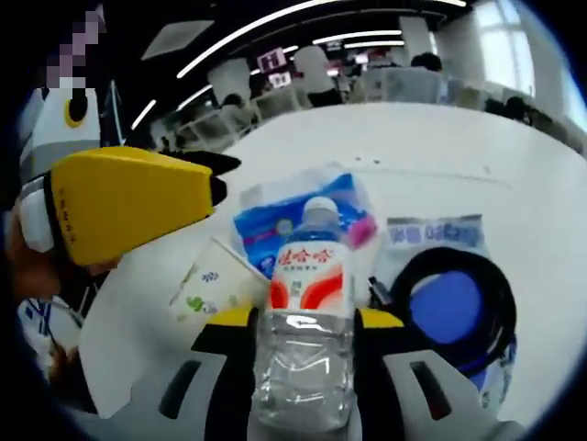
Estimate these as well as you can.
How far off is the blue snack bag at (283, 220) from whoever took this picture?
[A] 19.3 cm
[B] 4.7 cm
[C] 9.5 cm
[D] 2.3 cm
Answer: A
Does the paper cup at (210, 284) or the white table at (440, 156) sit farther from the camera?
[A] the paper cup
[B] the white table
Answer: B
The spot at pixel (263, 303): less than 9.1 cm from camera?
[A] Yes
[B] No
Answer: B
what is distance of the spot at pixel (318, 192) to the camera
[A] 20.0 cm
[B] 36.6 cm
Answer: A
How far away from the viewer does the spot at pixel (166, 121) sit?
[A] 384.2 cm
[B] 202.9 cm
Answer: A
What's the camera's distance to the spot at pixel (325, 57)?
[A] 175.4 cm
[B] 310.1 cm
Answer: A
